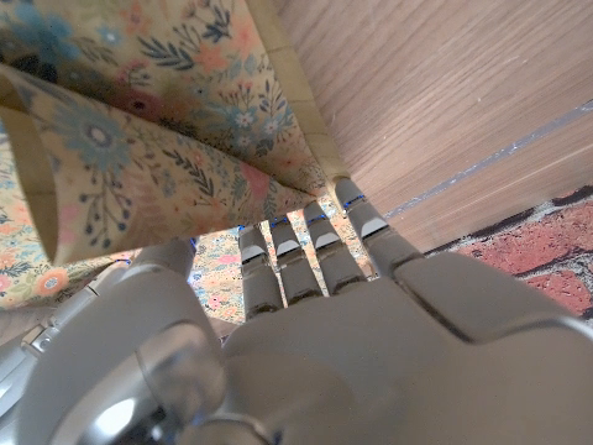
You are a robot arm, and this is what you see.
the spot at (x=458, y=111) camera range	14.0 cm
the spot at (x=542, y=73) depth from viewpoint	13.6 cm
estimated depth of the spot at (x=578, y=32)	12.3 cm
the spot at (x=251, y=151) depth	11.5 cm
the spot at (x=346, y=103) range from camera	11.4 cm
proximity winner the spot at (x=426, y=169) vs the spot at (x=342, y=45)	the spot at (x=342, y=45)
